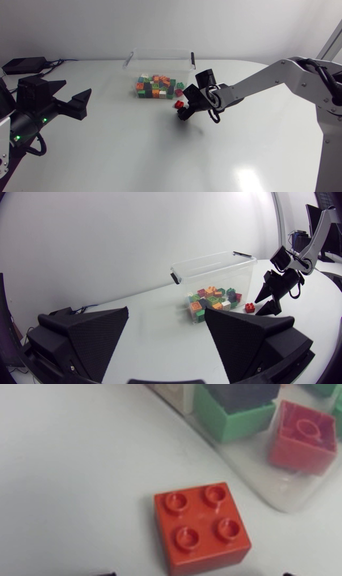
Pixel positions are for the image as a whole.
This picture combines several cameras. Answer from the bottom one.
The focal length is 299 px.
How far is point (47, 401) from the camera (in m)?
0.168
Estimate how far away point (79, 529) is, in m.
0.127
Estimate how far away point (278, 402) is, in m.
0.104
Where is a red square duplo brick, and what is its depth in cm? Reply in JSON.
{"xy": [203, 529], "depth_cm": 11.4}
